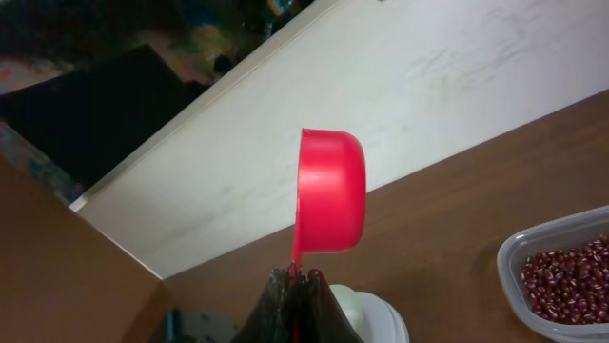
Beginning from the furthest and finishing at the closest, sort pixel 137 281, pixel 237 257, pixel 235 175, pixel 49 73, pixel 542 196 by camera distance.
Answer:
1. pixel 49 73
2. pixel 137 281
3. pixel 237 257
4. pixel 235 175
5. pixel 542 196

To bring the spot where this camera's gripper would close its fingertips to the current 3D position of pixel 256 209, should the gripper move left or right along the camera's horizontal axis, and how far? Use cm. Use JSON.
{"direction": "left", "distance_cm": 11.9}

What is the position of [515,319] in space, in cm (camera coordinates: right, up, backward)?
(23.3, -16.2, -33.3)

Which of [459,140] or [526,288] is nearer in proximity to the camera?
[526,288]

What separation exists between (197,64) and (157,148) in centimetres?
174.9

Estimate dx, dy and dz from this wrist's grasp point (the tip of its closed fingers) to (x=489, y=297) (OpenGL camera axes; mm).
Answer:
(226, -117, -273)

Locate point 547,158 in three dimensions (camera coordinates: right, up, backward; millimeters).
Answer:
(382, 19, -475)

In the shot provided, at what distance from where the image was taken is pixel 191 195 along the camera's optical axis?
0.837m

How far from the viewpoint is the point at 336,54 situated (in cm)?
56.9

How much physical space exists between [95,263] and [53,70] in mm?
1554

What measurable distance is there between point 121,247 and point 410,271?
954 millimetres

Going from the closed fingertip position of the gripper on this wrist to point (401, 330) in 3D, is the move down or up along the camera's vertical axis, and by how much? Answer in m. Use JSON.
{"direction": "down", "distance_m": 0.160}

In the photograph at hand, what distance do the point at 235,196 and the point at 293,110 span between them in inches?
11.61

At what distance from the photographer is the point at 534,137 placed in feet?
1.724

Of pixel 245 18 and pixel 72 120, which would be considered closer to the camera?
pixel 72 120

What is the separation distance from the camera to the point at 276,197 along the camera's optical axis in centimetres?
78.0

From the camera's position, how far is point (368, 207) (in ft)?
2.187

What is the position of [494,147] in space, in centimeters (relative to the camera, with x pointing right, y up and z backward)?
(35.6, 4.4, -56.8)

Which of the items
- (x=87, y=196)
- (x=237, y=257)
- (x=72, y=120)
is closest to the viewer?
(x=237, y=257)

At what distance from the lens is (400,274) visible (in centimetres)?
47.5

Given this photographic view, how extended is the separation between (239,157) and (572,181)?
2.007 ft

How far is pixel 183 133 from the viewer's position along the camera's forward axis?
735 millimetres

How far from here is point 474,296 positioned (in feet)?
1.246

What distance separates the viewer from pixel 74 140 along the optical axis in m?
1.057

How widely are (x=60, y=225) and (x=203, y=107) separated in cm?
63.0

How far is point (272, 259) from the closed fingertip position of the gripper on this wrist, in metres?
0.670

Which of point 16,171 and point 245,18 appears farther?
point 245,18
